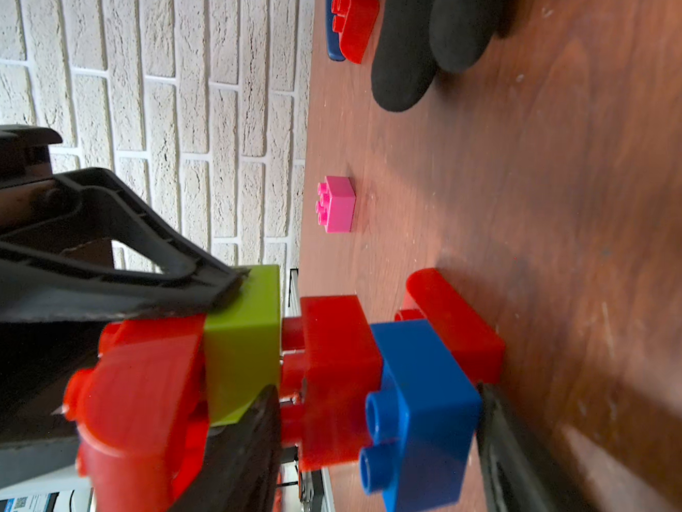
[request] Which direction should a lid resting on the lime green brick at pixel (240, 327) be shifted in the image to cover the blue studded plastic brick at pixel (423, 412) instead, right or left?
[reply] right
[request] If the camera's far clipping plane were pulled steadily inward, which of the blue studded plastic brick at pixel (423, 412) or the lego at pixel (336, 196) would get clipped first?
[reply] the lego
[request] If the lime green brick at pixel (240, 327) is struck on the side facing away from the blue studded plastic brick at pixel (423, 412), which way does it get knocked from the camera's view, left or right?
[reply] right
